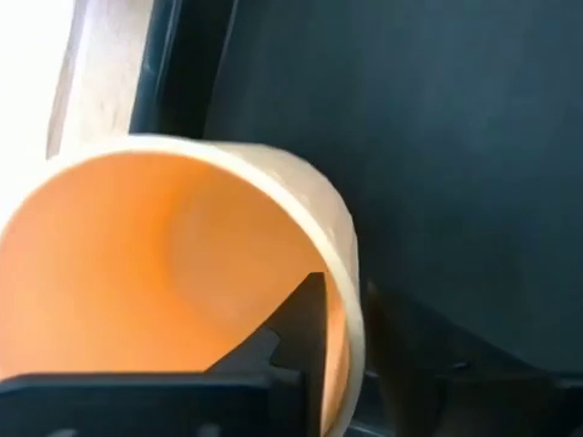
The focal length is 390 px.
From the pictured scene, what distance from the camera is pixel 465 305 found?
0.539ft

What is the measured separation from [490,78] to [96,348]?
16.5 cm

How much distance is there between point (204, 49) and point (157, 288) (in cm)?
9.3

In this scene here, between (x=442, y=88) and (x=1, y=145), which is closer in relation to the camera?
(x=442, y=88)

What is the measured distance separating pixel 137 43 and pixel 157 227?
0.09m

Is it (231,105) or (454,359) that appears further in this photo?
(231,105)

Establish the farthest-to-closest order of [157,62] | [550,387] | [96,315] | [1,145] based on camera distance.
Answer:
[1,145] → [157,62] → [96,315] → [550,387]

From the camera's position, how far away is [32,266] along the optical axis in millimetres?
94

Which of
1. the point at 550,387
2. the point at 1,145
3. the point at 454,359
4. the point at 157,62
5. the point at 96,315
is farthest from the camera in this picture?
the point at 1,145

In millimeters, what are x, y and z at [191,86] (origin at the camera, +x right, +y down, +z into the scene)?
(-39, -52, 157)

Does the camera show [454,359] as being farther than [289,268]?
No

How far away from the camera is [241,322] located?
15.9 cm

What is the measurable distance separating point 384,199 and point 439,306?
0.172 feet

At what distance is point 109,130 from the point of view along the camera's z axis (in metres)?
0.18

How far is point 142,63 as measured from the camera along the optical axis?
0.15 meters

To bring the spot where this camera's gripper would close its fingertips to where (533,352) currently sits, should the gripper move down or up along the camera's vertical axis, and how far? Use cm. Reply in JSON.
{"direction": "down", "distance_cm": 3.8}

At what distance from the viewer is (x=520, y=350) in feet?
0.53

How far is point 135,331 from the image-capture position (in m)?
0.13

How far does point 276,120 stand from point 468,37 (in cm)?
8.2

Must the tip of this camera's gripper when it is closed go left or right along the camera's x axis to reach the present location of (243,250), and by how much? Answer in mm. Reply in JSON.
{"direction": "left", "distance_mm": 34}

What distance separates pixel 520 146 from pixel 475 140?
18 millimetres

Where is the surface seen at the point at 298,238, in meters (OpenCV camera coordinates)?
(0.003, 0.008, 0.151)

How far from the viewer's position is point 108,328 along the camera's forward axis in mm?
118

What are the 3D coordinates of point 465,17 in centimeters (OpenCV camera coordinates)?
(6.7, -7.7, 14.8)

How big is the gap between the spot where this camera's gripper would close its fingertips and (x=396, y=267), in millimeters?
65

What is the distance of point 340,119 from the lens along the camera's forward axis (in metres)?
0.16

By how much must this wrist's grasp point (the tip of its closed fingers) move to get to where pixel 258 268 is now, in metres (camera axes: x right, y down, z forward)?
(-0.029, 0.000, 0.047)
